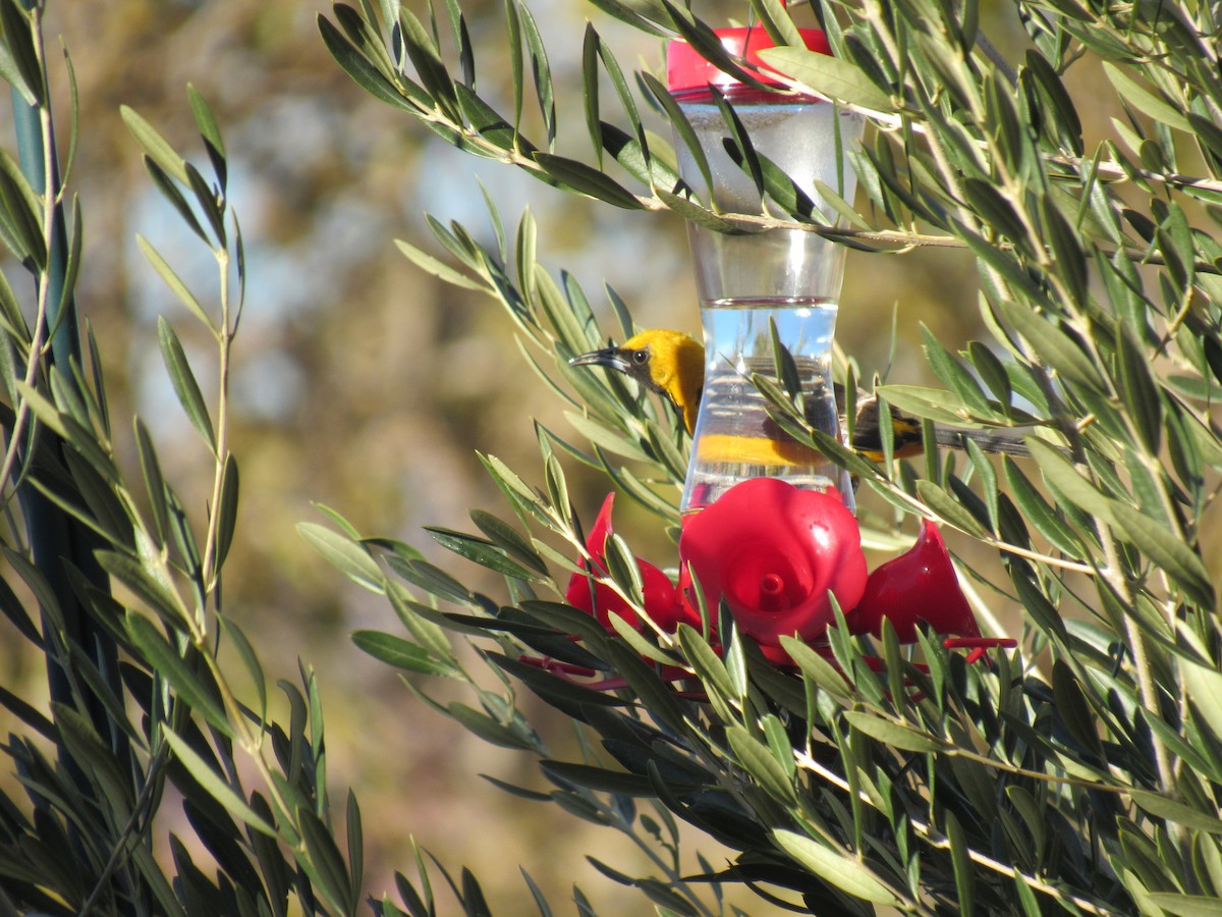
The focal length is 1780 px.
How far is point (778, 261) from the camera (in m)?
0.80
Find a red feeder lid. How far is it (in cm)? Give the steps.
Pixel: (737, 48)
Edges: (666, 71), (826, 36)
Size in the image = √((826 - 666)² + (71 - 36)²) = 164 px
True size ≈ 5.9 cm
Depth = focal length · true size / size in the image = 1780 · 5.9 / 164 = 64.0 cm
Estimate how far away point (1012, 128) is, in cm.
42.3
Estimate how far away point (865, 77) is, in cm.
46.7
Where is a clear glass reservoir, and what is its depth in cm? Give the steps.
Pixel: (763, 270)
Edges: (759, 29), (763, 476)
Size in the image = √((763 - 759)² + (476 - 29)²) = 447 px
True size ≈ 19.0 cm
Depth = focal length · true size / size in the image = 1780 · 19.0 / 447 = 75.7 cm
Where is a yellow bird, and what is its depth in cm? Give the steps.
Pixel: (685, 387)
Edges: (572, 359), (1026, 453)
Size in the image = √((1026 - 572)² + (453 - 359)²) = 464 px
True size ≈ 22.3 cm
Depth = focal length · true size / size in the image = 1780 · 22.3 / 464 = 85.5 cm
